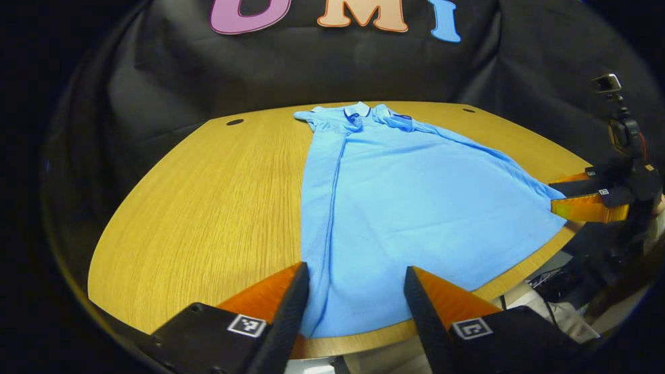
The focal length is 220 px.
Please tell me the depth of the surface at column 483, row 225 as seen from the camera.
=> Approximately 6.5 inches.
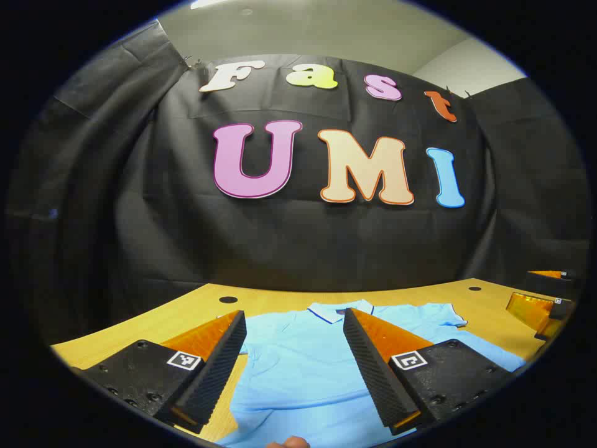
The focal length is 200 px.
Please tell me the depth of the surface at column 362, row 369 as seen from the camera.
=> Approximately 3.0 inches.
